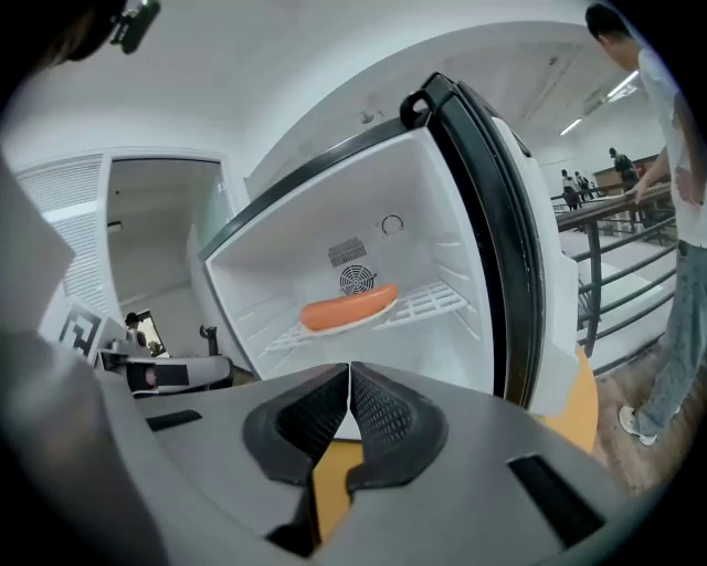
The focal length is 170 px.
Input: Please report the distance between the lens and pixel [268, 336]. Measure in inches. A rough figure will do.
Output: approx. 12in
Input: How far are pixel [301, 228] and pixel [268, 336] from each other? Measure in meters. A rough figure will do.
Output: approx. 0.22m
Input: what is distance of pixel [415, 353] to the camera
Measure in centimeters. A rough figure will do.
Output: approx. 38cm
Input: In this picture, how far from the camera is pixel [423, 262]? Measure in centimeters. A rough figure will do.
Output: approx. 34cm
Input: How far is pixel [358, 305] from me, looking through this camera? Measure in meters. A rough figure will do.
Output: approx. 0.24m
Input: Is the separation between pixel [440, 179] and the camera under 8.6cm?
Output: no
